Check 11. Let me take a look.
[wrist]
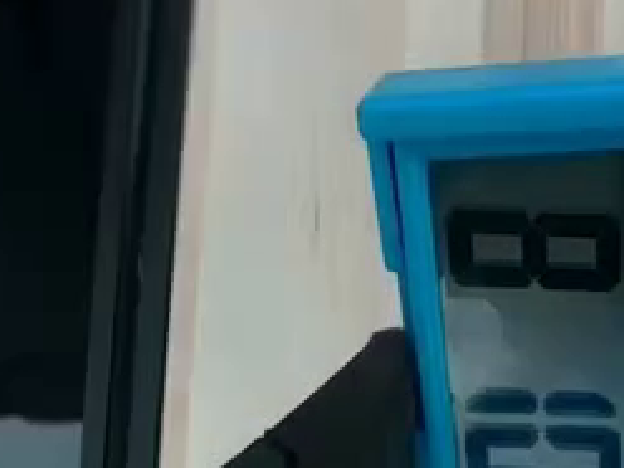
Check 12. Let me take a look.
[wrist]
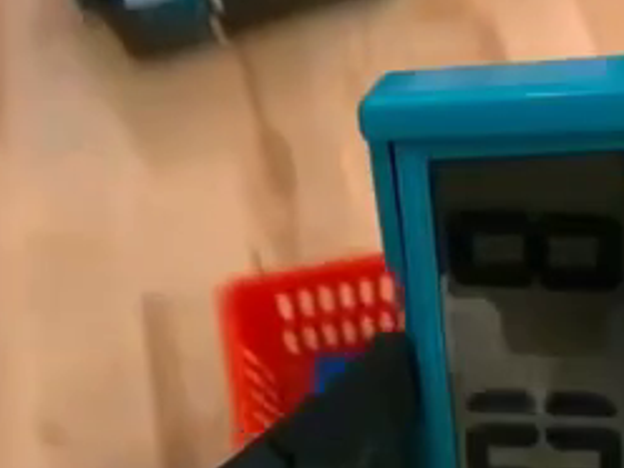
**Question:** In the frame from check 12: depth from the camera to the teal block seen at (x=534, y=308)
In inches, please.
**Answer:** 3.5in.

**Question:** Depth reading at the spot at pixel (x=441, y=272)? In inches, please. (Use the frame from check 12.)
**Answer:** 3.6in.

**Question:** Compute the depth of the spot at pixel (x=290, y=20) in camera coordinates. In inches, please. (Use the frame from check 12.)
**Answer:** 15.4in.

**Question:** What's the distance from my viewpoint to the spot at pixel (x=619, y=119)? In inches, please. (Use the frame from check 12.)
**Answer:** 3.0in.

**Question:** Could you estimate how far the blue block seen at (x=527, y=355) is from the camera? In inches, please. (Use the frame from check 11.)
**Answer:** 3.6in.

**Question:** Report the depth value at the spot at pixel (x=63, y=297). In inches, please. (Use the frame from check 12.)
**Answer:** 13.1in.

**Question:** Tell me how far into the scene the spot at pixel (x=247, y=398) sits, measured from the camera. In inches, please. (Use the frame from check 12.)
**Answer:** 10.3in.

